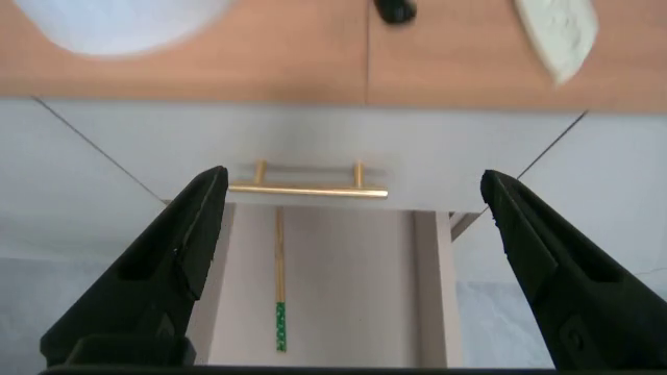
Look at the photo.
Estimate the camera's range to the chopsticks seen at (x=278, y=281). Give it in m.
0.524 meters
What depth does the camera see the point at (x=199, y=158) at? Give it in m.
0.303 meters
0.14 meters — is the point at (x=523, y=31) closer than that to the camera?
no
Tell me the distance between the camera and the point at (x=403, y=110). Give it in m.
0.231 meters
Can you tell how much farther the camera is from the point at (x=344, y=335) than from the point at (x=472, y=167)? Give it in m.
0.194 meters
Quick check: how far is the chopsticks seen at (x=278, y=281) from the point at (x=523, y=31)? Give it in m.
0.447 meters
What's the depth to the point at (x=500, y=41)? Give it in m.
0.210 meters
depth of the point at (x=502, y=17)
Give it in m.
0.220 meters
